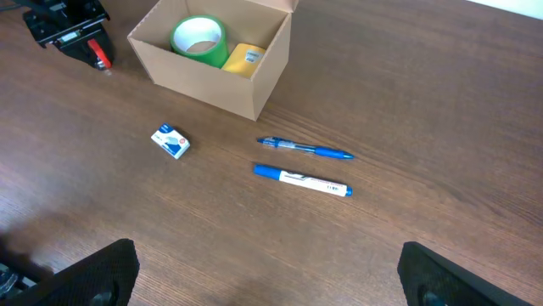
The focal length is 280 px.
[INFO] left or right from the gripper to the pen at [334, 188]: right
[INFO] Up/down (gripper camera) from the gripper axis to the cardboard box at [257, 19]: up
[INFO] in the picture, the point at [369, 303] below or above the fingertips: below
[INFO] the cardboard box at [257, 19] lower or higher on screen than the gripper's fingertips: higher
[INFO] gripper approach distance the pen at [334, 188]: 253 mm
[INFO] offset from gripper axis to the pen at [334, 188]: 88 mm right, then 131 mm down
